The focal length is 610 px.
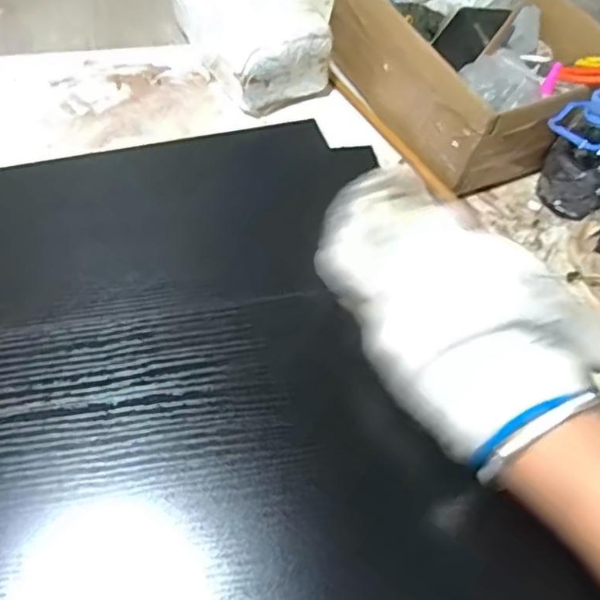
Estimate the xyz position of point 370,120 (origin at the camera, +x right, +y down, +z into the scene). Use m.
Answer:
(0.092, -0.236, 0.811)

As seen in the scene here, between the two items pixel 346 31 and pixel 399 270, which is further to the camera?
pixel 346 31

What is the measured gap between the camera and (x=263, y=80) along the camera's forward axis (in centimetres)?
72.6

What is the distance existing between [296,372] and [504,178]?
1.128 feet

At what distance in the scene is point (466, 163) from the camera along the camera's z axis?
694 millimetres

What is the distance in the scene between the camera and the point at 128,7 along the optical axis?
87.6cm

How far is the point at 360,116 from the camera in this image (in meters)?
0.81

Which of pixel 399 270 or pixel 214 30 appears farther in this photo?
pixel 214 30

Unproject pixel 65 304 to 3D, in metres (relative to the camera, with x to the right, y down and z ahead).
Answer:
(-0.263, 0.005, 0.677)

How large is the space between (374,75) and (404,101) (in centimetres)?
6.5

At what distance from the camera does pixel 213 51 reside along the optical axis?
2.484 feet

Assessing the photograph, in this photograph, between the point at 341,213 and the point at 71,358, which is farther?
the point at 71,358

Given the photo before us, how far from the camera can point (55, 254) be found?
26.57 inches

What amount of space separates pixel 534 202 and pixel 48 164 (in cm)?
56.5

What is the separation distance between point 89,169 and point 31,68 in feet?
0.79

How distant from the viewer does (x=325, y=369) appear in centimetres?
73.9

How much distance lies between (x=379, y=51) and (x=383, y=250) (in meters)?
0.48

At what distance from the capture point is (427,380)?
1.008 ft

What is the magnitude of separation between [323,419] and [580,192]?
39.4 centimetres

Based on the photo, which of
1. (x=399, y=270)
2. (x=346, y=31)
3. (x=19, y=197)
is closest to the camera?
(x=399, y=270)

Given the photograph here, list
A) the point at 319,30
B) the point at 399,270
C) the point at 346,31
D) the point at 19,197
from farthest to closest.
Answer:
the point at 346,31
the point at 319,30
the point at 19,197
the point at 399,270

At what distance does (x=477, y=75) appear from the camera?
0.67m

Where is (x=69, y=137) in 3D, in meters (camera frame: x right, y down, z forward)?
(-0.280, -0.197, 0.729)
